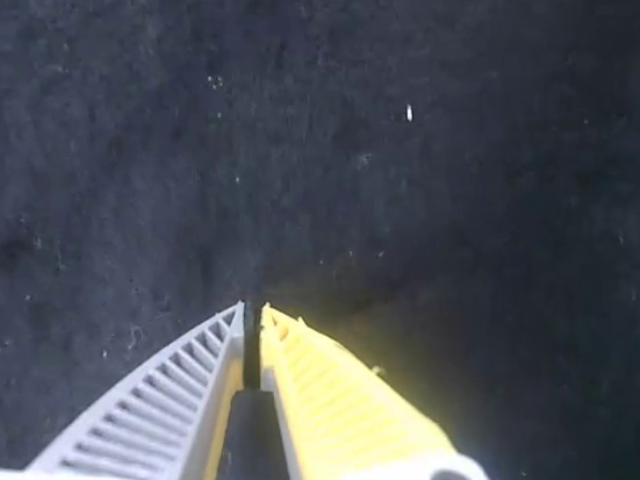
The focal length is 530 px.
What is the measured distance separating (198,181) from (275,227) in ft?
0.079

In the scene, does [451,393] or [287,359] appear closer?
[287,359]

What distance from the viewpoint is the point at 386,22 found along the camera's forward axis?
0.140m

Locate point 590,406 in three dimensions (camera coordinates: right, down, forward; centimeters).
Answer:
(6.6, 4.1, 13.3)

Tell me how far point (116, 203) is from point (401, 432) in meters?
0.095

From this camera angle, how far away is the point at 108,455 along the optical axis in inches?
3.08

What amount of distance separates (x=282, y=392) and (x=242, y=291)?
1.70 inches

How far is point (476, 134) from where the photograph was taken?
0.138 metres

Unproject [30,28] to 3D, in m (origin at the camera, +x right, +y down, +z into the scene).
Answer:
(-0.080, -0.058, 0.142)

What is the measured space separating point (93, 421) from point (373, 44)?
0.361 ft

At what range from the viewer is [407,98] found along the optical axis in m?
0.139

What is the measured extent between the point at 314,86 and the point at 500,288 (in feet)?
0.233

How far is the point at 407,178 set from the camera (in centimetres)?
13.8

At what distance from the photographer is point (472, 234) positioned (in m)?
0.137

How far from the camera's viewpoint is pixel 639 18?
0.456 ft

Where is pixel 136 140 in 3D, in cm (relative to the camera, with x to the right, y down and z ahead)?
(-4.9, -2.7, 14.0)

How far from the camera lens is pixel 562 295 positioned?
13.5cm

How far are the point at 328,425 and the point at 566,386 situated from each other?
0.075 meters

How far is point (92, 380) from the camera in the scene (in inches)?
5.35

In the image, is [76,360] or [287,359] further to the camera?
[76,360]
